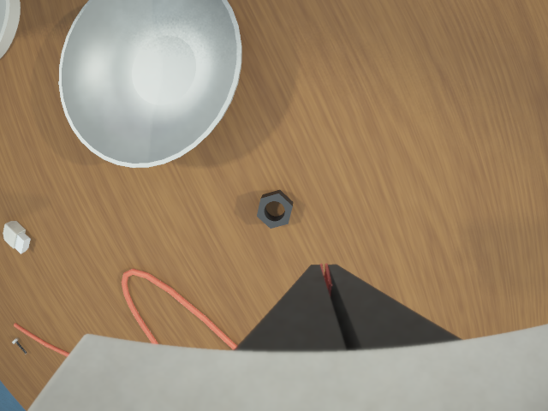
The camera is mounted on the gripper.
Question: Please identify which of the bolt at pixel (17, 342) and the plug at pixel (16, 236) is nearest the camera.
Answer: The plug.

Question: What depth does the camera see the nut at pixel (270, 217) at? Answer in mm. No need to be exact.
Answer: 266 millimeters.

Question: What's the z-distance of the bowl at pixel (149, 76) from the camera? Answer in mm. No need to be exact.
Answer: 248 millimeters.

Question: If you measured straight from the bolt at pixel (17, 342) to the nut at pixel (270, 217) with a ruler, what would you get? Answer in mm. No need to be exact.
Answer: 420 millimeters.

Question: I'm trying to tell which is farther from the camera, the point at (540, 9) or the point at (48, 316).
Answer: The point at (48, 316).

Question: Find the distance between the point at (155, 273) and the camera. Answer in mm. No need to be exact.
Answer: 300 millimeters.

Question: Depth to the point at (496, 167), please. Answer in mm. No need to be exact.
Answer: 246 millimeters.

